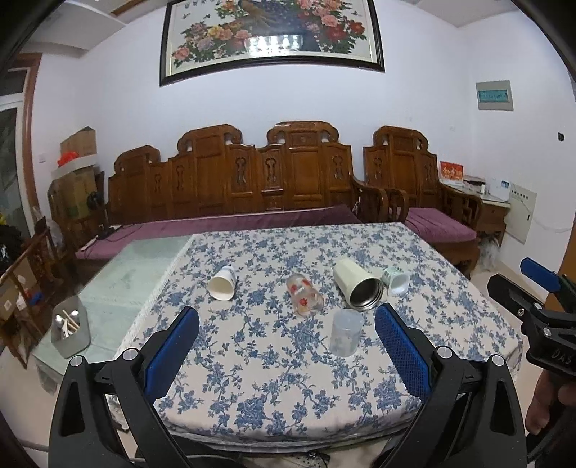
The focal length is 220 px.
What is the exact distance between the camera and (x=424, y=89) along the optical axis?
127.7 centimetres

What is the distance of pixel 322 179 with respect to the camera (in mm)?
1540

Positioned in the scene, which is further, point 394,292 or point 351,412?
point 394,292

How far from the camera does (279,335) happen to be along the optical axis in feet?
1.43

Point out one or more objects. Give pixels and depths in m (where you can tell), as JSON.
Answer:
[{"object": "carved wooden bench", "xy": [288, 180], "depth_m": 1.539}, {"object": "white paper cup", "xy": [223, 284], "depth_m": 0.534}, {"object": "bare glass strip", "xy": [137, 270]}, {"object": "small white cup", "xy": [396, 282], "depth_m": 0.515}, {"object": "grey holder", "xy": [70, 331]}, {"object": "table", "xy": [468, 324], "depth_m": 0.382}]

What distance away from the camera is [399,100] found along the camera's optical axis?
1347mm

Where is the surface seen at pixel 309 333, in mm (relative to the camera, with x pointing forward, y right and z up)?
(438, 46, -187)

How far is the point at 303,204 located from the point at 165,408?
146.7cm

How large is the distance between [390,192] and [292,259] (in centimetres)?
78.2

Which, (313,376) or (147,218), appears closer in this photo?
(313,376)

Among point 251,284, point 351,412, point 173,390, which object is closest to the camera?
point 351,412

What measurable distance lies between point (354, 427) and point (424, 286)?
0.45 metres

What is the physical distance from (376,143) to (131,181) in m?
2.04

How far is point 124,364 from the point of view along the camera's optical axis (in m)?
0.06

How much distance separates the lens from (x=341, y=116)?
1.42m

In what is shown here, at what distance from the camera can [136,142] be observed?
1.42 meters

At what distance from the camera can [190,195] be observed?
1.54m

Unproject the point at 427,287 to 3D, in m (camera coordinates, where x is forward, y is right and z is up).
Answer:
(0.533, 0.397, -0.123)
